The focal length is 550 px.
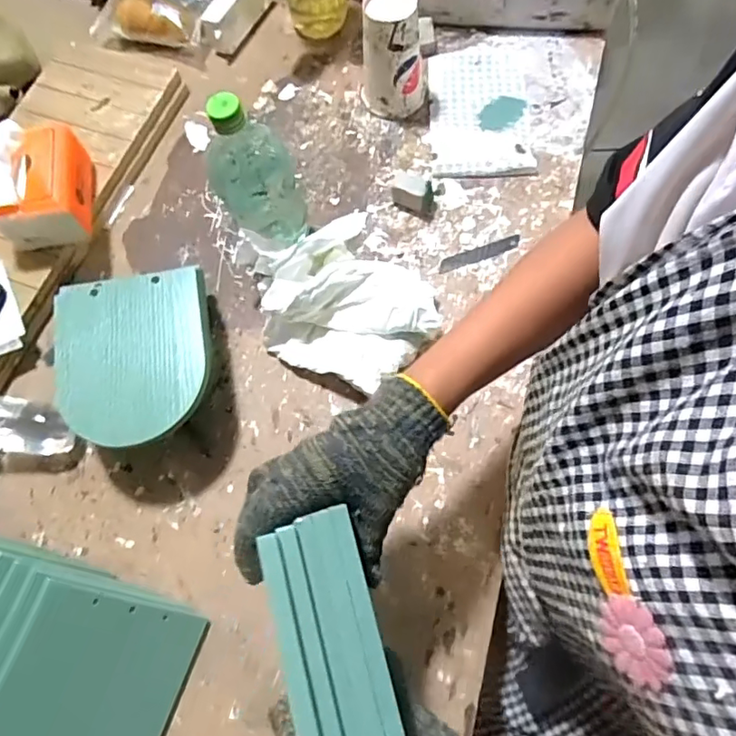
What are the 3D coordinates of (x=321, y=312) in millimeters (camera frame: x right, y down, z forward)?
(-50, -60, 587)

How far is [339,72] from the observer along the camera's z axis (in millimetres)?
791

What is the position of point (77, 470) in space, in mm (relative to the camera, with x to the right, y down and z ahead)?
(-312, 111, 584)

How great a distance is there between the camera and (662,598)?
23.5 centimetres

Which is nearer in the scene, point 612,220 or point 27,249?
point 612,220

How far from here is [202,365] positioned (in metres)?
0.54

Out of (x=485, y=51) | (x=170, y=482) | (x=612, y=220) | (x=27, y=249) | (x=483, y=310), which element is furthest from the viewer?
(x=485, y=51)

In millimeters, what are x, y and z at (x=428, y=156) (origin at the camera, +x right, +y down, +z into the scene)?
(77, -272, 705)

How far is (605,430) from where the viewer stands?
0.918 ft

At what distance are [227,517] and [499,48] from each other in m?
0.71

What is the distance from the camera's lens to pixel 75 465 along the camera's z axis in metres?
0.59

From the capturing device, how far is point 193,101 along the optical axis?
808 millimetres

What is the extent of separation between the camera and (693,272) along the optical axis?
0.23m

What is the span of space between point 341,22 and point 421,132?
0.946 ft

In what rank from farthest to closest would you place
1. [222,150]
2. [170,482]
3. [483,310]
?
[170,482]
[222,150]
[483,310]

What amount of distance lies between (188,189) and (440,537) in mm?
551

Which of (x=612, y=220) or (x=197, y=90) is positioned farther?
(x=197, y=90)

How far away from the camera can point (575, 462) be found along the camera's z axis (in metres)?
0.30

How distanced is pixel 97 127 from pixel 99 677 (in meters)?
0.65

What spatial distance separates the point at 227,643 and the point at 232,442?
19.3 cm

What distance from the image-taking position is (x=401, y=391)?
381mm

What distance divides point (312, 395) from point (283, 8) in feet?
2.02

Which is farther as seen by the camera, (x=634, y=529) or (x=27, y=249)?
(x=27, y=249)
